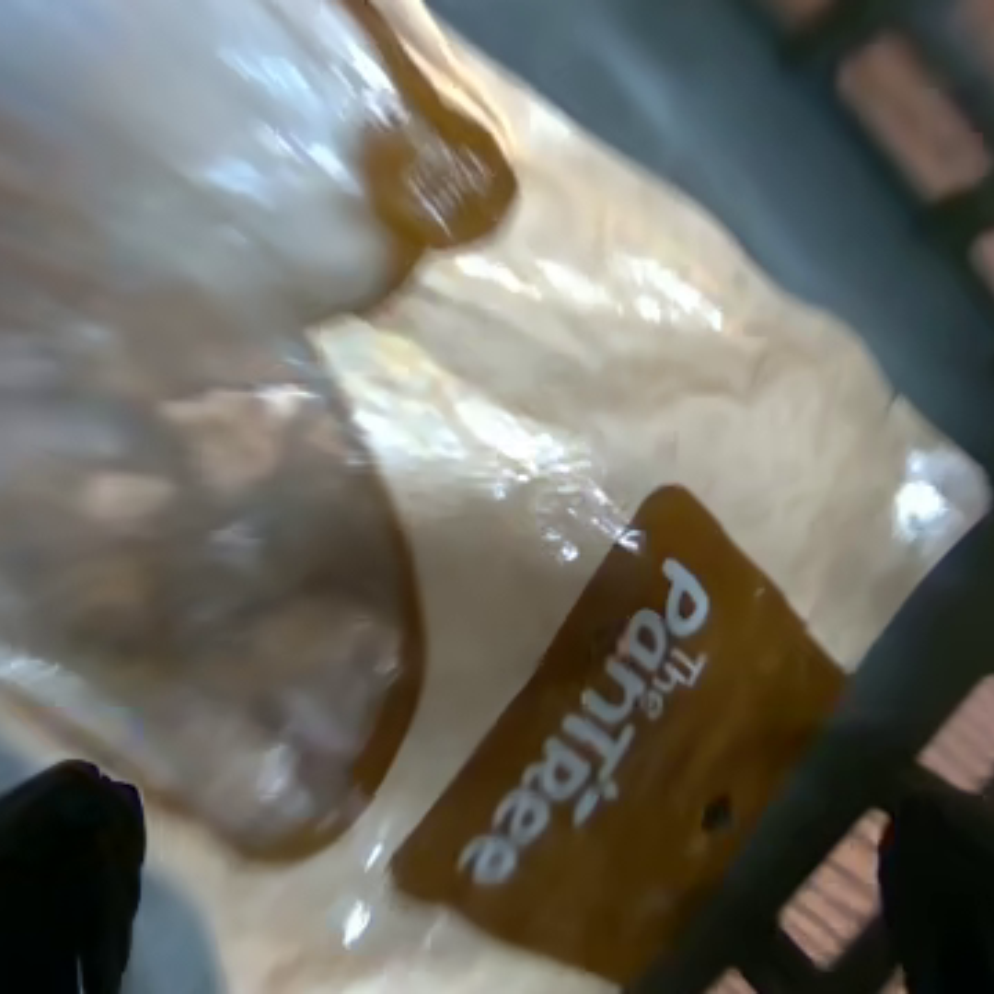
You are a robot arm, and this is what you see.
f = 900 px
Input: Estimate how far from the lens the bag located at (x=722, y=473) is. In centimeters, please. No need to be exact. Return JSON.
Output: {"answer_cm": 13}
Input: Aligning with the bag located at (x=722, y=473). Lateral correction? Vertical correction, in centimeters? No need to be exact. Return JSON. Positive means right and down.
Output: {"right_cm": 3, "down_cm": -2}
